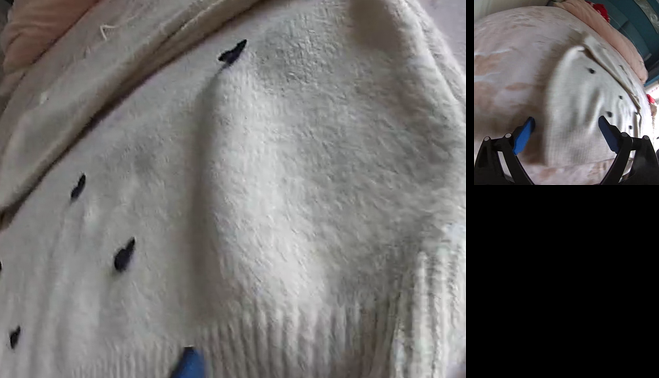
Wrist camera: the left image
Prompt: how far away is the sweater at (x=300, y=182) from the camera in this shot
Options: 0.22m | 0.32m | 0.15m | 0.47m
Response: 0.15m

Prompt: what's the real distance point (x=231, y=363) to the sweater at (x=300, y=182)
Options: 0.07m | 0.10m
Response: 0.07m

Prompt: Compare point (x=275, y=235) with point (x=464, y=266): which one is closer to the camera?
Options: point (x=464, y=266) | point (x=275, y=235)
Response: point (x=464, y=266)

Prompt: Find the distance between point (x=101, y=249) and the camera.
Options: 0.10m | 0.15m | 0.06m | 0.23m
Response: 0.23m

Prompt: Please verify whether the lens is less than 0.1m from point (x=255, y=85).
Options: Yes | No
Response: No

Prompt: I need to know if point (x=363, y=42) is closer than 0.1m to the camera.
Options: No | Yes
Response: No

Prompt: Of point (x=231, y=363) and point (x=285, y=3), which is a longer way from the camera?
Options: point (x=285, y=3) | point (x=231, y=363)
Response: point (x=285, y=3)

